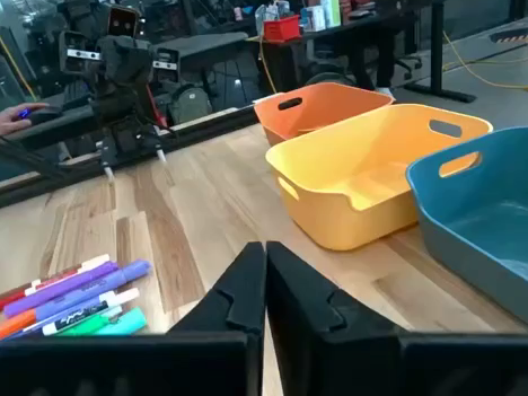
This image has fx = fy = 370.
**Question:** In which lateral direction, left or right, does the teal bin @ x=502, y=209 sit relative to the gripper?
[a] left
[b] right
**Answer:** [b] right

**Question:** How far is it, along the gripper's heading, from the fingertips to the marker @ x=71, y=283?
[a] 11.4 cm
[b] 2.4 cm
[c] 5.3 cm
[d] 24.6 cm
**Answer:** [d] 24.6 cm

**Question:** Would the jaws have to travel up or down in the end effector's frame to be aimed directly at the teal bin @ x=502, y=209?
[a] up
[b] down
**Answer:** [b] down

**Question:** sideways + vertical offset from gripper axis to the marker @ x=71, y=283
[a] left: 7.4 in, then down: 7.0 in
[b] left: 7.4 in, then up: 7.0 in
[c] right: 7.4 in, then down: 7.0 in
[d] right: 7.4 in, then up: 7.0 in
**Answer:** [a] left: 7.4 in, then down: 7.0 in

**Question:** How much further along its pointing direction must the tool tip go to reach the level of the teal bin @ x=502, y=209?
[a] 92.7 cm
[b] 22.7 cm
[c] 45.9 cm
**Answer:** [b] 22.7 cm

